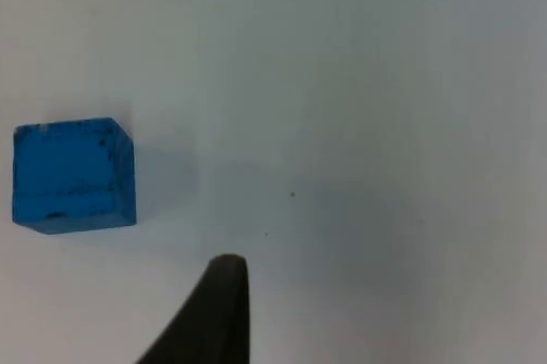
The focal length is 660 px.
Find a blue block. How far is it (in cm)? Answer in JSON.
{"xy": [73, 172], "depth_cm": 32.7}
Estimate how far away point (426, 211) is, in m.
0.374
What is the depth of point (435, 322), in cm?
35.6
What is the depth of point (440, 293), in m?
0.361
